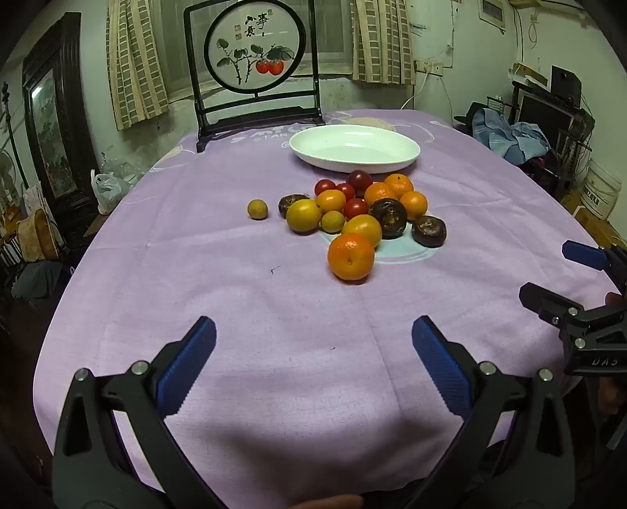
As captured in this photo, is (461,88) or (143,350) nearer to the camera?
(143,350)

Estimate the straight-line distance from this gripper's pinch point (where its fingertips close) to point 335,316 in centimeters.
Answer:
7.0

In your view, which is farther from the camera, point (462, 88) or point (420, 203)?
point (462, 88)

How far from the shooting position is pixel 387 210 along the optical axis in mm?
248

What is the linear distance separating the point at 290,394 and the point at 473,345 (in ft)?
0.48

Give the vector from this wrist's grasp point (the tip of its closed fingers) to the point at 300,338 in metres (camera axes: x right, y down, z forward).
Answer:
(-0.010, 0.036, 0.050)

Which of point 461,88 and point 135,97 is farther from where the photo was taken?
point 461,88

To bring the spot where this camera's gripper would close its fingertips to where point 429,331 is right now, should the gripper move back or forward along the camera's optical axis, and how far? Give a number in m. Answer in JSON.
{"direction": "back", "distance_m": 0.041}

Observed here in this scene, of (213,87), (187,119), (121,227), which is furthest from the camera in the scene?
(187,119)

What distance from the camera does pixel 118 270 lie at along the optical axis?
24.2cm

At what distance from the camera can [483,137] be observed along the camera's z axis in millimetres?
927

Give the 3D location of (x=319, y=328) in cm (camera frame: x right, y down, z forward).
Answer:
(0.5, 6.4, 18.7)

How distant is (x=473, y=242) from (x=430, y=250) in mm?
66

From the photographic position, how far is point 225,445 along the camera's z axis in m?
0.11

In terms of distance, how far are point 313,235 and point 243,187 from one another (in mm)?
173

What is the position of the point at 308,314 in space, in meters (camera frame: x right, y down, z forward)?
(-0.004, 0.055, 0.198)

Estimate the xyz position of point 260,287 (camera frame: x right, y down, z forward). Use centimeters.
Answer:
(-5.0, 3.7, 22.3)

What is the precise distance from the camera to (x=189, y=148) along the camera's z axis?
56.7cm

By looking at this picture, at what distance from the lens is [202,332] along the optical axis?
91 millimetres

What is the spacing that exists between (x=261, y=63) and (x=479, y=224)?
0.63 m

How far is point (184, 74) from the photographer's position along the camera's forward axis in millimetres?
919

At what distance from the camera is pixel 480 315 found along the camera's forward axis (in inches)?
6.84

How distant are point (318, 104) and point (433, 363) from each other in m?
0.68

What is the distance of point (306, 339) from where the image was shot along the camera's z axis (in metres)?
0.18

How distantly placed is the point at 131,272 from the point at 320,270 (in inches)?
9.32

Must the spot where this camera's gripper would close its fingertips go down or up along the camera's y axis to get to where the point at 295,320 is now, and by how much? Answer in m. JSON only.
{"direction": "down", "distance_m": 0.025}

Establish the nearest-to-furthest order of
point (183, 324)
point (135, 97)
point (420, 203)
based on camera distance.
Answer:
point (183, 324), point (420, 203), point (135, 97)
